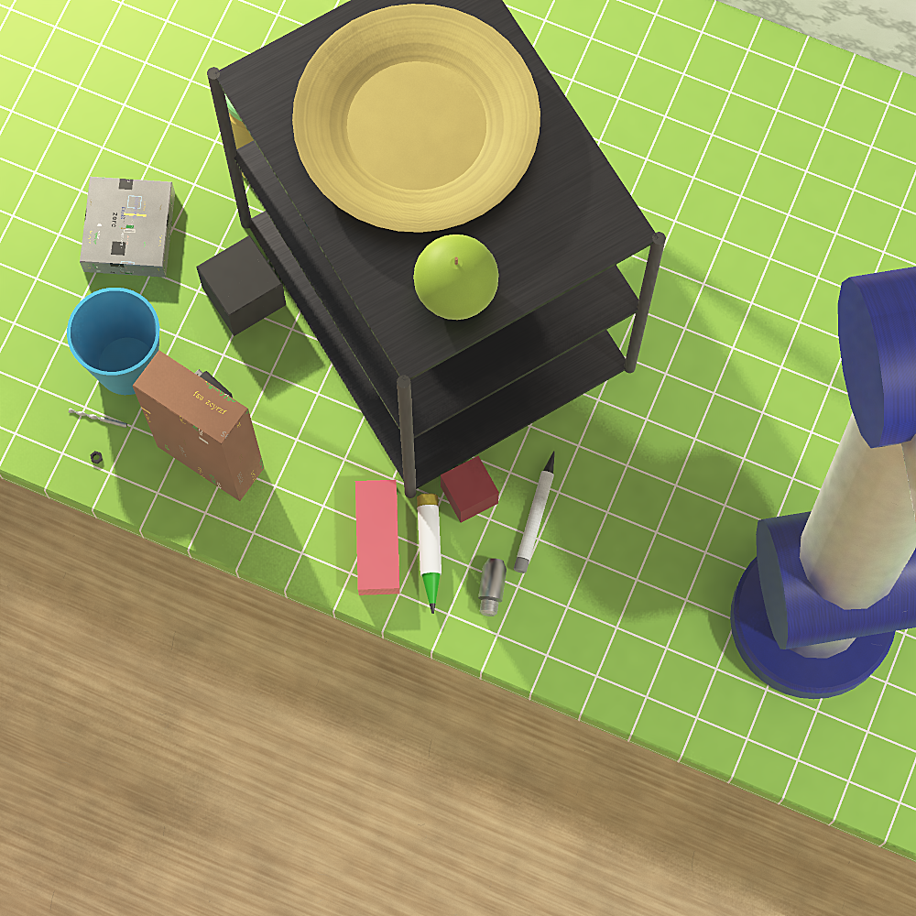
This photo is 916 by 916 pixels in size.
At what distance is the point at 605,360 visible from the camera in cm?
216.2

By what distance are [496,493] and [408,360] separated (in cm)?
29.2

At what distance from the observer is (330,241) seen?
1858mm

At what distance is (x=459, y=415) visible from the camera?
214.8 centimetres

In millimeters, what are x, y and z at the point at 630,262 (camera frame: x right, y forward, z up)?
(157, 2194, 178)

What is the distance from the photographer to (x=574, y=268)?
185.3 centimetres

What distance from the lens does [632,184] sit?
2.22m

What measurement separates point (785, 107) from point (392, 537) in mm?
552

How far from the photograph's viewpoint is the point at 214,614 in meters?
2.76

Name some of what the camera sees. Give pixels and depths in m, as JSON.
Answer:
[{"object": "plate", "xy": [416, 117], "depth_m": 1.883}, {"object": "marker", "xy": [535, 517], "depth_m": 2.116}]

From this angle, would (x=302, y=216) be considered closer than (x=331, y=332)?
Yes

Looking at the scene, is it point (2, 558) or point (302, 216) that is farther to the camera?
point (2, 558)

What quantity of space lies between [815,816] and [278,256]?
691mm

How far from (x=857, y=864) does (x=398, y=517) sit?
84.6 centimetres

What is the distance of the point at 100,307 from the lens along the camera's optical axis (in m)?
2.11

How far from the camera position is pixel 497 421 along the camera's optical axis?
7.041ft

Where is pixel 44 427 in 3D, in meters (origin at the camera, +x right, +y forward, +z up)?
(-0.369, 2.149, 0.027)
